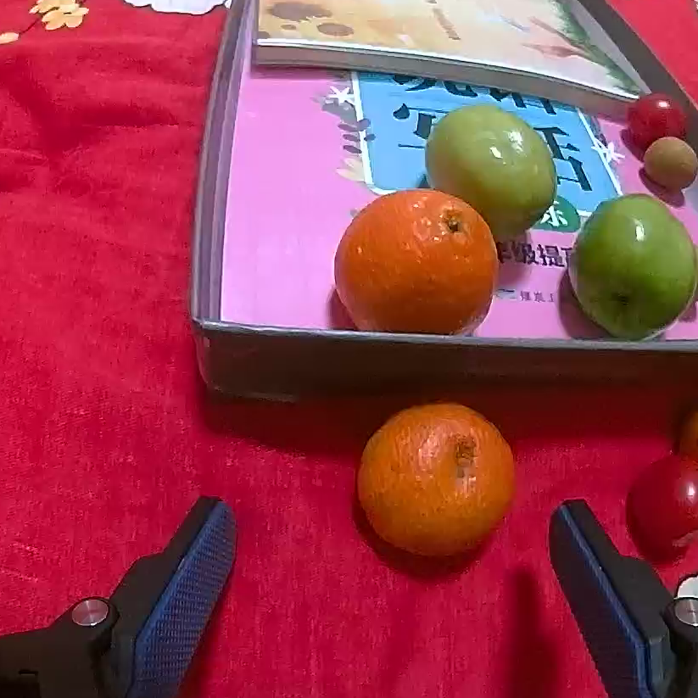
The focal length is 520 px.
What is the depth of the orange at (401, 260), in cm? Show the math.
Actual size ≈ 3.9 cm
Edge pixels: (335, 258), (497, 264)
Apparent size = √((497 - 335)² + (264 - 258)²) = 162 px
Depth = focal length · actual size / apparent size = 520 · 3.9 / 162 = 12.5 cm
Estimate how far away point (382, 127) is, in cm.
18.7
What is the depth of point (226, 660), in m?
0.104
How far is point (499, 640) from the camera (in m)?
0.124
